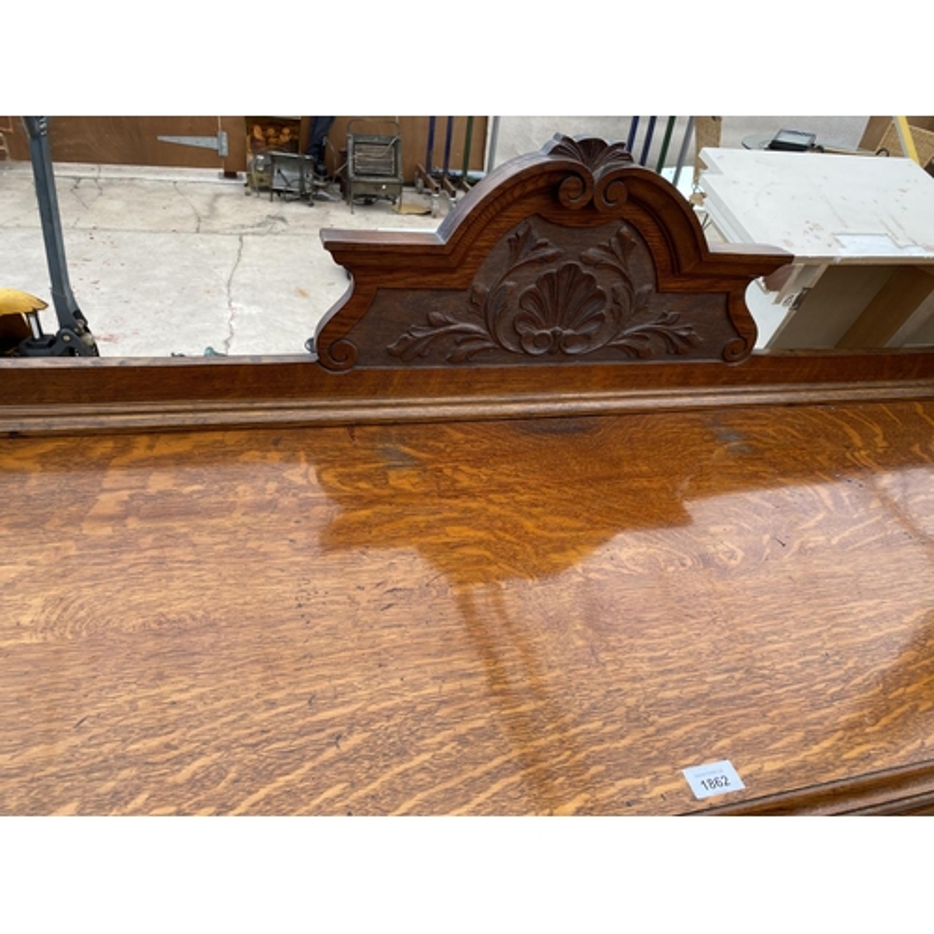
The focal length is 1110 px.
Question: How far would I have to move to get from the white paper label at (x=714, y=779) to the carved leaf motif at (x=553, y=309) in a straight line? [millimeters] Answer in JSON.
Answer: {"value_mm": 499}

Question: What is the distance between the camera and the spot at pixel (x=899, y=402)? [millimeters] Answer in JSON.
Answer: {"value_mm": 1334}

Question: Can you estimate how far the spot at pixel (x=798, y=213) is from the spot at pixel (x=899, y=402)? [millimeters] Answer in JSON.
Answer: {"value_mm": 348}

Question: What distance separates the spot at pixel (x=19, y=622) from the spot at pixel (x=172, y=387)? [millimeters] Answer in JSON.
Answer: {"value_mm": 281}

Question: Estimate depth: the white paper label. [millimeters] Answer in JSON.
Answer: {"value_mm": 918}

